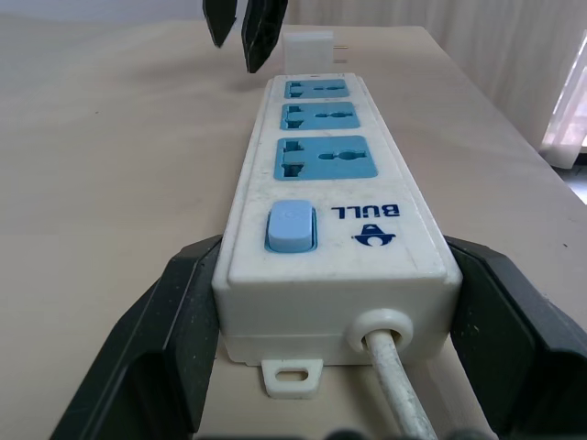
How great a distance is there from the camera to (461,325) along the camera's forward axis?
0.083 m

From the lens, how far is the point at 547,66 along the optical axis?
3.117 ft

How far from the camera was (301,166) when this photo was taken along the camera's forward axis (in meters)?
0.126

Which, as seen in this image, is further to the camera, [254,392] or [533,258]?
[533,258]

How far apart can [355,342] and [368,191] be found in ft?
0.144

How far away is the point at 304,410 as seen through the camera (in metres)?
0.090

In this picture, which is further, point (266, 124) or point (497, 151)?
point (497, 151)

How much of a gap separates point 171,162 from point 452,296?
16.2 cm

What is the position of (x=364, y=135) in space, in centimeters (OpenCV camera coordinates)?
(2.8, -3.4, 14.4)

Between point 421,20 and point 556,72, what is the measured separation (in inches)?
15.45

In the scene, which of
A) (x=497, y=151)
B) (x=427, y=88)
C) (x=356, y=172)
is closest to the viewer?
(x=356, y=172)

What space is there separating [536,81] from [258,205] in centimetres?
115.2

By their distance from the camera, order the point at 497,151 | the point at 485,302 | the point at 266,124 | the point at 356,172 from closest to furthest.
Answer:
the point at 485,302 → the point at 356,172 → the point at 266,124 → the point at 497,151

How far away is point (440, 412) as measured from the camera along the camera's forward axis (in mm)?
89

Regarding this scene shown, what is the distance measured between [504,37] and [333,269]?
1121 millimetres

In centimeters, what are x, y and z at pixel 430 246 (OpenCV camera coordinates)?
(3.3, 0.6, 8.6)

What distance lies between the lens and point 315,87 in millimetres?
202

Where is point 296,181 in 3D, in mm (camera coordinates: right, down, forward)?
(1, -12, 115)

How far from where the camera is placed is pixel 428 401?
0.301ft

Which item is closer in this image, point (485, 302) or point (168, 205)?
point (485, 302)

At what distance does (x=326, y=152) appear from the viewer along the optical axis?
0.131 meters

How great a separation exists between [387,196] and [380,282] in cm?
3.4

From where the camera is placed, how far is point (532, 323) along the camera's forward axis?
61 millimetres
